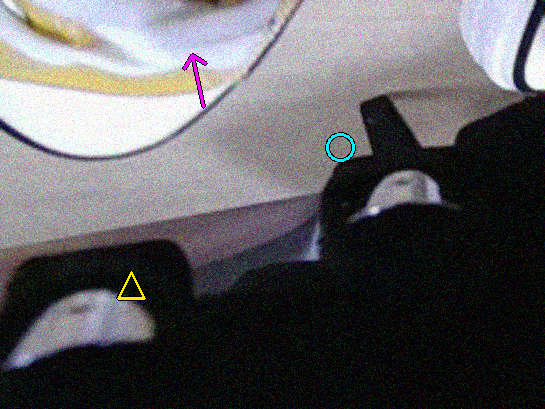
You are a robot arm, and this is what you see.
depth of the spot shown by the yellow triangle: 0.089 metres
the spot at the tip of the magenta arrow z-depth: 0.118 metres
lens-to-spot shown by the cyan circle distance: 0.347 metres
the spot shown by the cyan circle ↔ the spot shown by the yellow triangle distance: 0.268 metres
